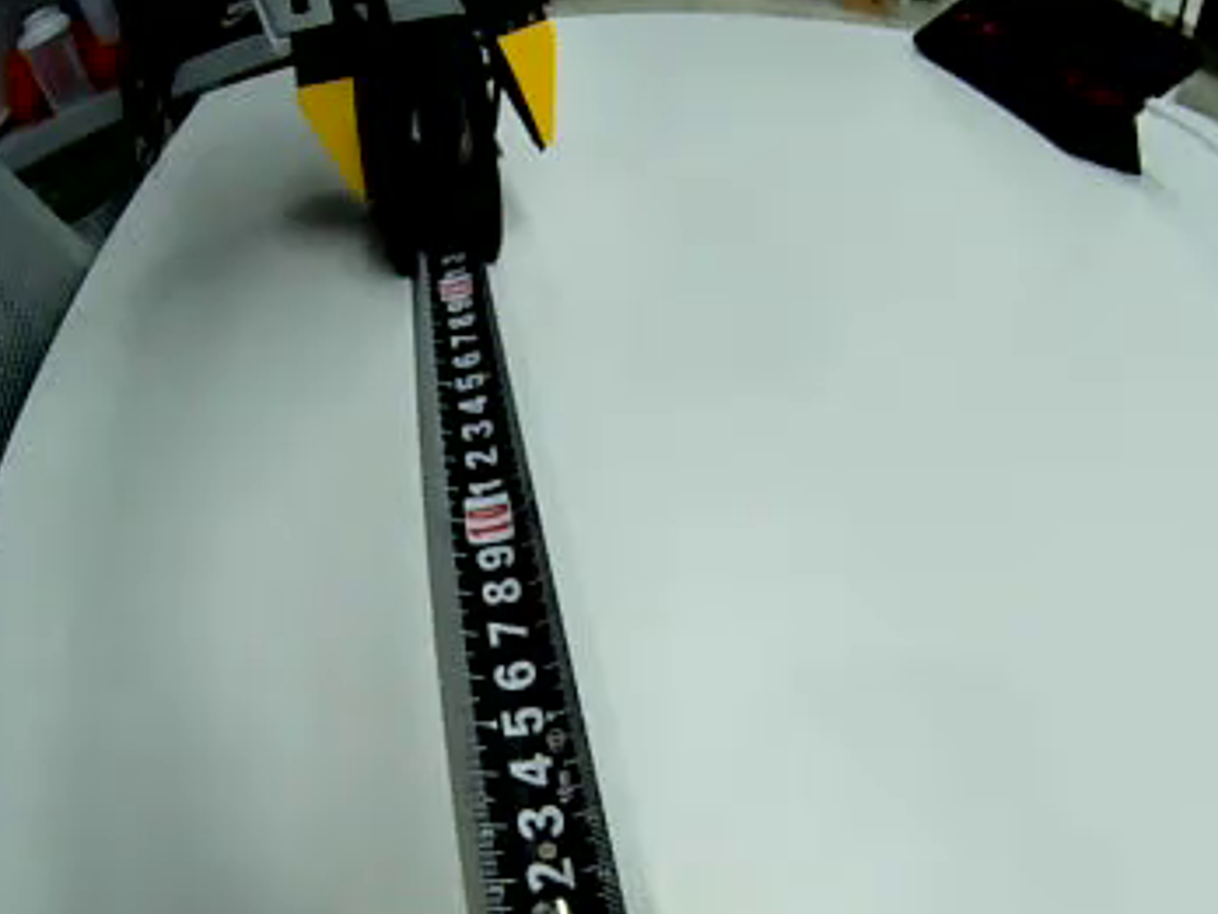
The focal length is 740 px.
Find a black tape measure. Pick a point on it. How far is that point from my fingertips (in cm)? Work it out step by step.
Where the fingertips would meet: at (593, 910), depth ≈ 12.5 cm
Black tape measure: at (537, 838), depth ≈ 12.8 cm
Ahead = object depth - fingertip depth = 12.8 - 12.5 = 0.3 cm
Right of the fingertips ≈ -1.0 cm
Down from the fingertips ≈ -1.3 cm
Total distance = sqrt(ahead^2 + right^2 + down^2) = sqrt(0.3^2 + (-1.0)^2 + (-1.3)^2) = 1.7 cm
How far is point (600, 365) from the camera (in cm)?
21.4
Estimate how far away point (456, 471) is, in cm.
18.5
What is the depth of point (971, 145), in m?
0.323
